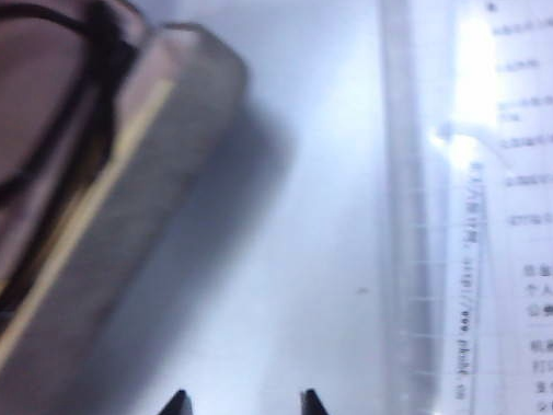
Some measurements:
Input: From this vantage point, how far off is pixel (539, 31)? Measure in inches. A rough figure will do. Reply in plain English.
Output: The distance between the lens and pixel (539, 31) is 5 inches.
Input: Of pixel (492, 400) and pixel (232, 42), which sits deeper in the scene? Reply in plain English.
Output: Given pixel (492, 400) and pixel (232, 42), the farther one from the lens is pixel (232, 42).
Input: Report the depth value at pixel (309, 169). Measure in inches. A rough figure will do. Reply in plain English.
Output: The distance between the lens and pixel (309, 169) is 6 inches.
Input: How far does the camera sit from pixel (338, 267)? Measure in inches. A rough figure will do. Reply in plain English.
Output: Looking through the camera, pixel (338, 267) is about 6 inches away.
